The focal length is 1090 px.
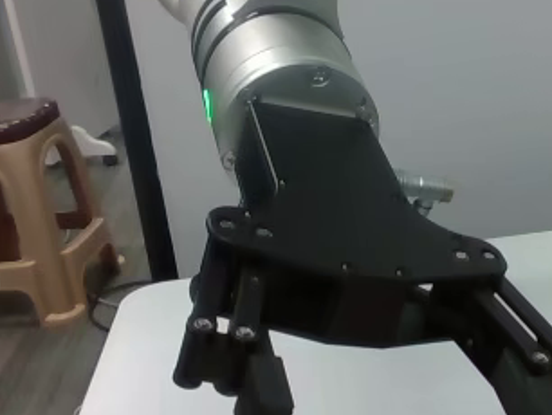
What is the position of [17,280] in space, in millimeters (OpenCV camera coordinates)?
(-555, 159, 2442)

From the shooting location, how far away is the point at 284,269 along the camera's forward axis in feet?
1.037

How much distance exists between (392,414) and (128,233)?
2358mm

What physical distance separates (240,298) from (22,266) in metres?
2.179

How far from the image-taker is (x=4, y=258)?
256.1 centimetres

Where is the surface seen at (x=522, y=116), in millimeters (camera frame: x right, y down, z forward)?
(183, -68, 803)

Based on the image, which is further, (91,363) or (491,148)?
(91,363)

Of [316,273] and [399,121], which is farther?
[399,121]

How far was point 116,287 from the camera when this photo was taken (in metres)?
2.582

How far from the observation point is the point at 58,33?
9.938 ft

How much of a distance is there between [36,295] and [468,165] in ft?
5.768

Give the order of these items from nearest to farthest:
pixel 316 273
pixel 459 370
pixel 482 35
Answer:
1. pixel 316 273
2. pixel 459 370
3. pixel 482 35

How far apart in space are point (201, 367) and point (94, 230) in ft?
7.655

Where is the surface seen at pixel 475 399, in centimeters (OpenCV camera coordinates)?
(10.1, 9.8, 54.6)

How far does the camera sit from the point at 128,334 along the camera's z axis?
0.686m

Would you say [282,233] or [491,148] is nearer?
[282,233]

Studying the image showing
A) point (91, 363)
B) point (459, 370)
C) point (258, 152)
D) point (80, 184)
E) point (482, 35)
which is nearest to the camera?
point (258, 152)

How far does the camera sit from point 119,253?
2.753 m

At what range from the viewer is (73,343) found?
7.719 feet

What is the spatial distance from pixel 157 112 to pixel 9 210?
168.7 cm

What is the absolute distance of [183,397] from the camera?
0.599m

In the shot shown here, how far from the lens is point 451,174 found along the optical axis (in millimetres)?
823

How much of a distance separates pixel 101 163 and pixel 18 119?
0.948m
